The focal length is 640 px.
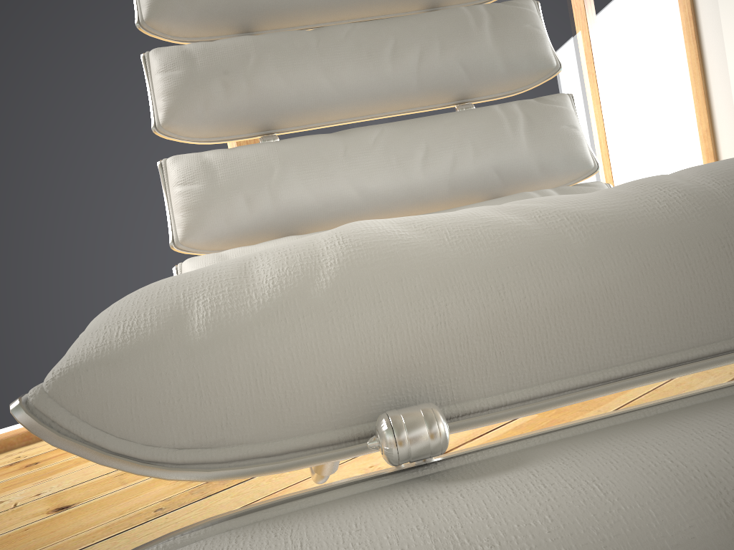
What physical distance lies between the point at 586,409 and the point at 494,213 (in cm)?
92

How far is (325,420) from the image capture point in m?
0.25

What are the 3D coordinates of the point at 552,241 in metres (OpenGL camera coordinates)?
(0.08, 0.01, -0.28)

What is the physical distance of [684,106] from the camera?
11.4 ft

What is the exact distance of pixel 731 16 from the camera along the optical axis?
353 cm

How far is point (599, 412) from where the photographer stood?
109 cm

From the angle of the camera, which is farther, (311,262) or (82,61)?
(82,61)

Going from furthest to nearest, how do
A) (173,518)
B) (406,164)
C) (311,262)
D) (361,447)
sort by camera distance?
(173,518)
(406,164)
(311,262)
(361,447)

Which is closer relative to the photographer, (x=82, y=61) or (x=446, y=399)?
(x=446, y=399)

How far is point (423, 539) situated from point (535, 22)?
0.83m

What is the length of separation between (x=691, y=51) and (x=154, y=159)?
3098mm

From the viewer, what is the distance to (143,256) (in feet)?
5.88

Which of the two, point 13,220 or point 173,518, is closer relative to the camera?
point 173,518

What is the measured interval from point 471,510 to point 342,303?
94 millimetres

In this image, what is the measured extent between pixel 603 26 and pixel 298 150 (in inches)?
111

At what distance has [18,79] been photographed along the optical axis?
1641mm

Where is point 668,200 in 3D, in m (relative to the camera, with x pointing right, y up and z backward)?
(0.14, 0.03, -0.30)

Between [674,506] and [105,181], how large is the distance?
177cm

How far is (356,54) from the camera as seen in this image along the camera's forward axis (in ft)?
2.72

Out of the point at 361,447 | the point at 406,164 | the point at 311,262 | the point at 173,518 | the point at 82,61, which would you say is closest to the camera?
the point at 361,447

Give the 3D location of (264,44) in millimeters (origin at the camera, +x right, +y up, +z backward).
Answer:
(-132, 271, -813)

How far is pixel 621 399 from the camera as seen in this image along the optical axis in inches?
44.3

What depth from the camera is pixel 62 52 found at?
5.59 ft
